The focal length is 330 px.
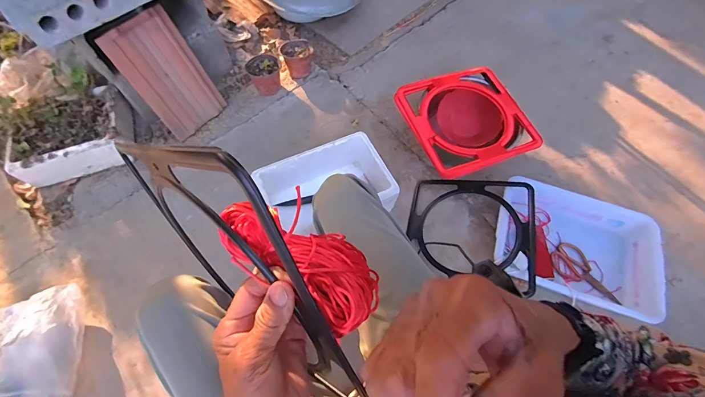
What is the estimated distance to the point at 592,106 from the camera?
1.191m

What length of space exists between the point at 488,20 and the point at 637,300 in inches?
44.87

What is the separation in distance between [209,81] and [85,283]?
695mm

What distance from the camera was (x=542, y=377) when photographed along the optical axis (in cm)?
14.9

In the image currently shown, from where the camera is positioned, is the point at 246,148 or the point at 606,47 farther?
the point at 606,47

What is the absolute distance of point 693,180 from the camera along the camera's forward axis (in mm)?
1058

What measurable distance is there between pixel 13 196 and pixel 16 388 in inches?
23.99

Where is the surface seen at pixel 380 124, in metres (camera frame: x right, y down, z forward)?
(0.097, -0.260, 1.159)

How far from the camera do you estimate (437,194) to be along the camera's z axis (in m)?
1.042

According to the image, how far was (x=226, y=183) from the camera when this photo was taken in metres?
1.045

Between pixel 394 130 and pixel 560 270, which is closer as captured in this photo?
pixel 560 270

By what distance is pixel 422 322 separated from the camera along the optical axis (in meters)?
0.169

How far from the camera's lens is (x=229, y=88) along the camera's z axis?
123.8cm

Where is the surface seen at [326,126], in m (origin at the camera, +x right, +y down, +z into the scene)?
(-0.089, -0.249, 1.143)

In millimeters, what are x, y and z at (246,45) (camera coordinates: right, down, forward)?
(-432, -622, 1348)

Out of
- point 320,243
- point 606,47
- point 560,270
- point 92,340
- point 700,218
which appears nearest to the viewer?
point 320,243

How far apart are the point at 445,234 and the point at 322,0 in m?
1.012

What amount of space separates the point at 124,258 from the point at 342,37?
1.119 metres

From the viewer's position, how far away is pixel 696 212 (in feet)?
3.381

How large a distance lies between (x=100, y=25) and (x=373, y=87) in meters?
0.810

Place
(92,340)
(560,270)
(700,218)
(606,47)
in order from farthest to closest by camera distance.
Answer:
(606,47)
(700,218)
(560,270)
(92,340)

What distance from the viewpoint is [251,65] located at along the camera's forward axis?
1.166 m

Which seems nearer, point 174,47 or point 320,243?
point 320,243
